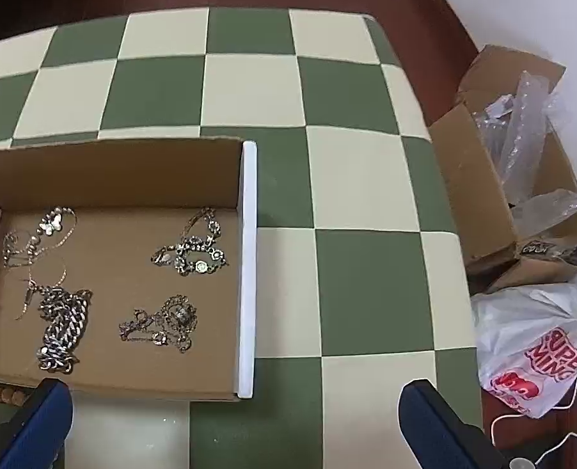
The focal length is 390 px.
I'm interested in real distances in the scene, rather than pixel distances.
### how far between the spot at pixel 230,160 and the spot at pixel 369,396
around 15.5 cm

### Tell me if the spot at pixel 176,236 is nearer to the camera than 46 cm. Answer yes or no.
yes

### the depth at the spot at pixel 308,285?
around 23.8 cm

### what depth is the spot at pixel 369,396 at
around 21.7 cm

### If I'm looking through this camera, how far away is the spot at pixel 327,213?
around 25.8 cm

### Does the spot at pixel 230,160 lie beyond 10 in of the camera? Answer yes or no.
no

